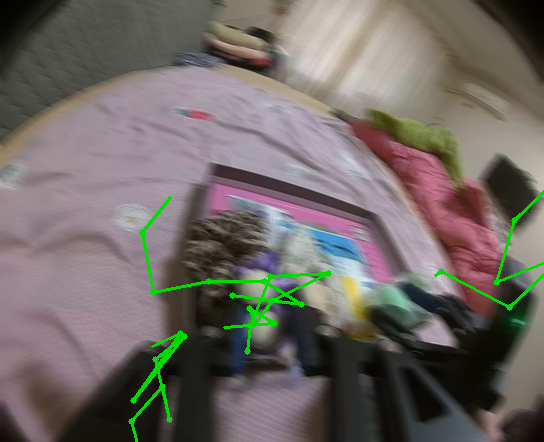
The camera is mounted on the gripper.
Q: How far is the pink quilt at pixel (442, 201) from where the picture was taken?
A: Approx. 665 mm
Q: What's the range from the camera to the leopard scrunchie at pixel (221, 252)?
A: Approx. 138 mm
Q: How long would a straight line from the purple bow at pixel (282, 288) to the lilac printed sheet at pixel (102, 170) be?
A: Approx. 242 mm
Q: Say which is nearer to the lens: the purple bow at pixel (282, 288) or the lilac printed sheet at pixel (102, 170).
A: The purple bow
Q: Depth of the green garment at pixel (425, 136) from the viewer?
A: Approx. 767 mm
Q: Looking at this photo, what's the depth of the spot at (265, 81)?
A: Approx. 1035 mm
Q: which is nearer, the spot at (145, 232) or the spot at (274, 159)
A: The spot at (145, 232)
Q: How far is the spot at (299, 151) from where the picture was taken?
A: Approx. 440 mm
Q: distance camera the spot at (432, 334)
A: Approx. 257 mm
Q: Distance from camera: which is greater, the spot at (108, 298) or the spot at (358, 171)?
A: The spot at (358, 171)
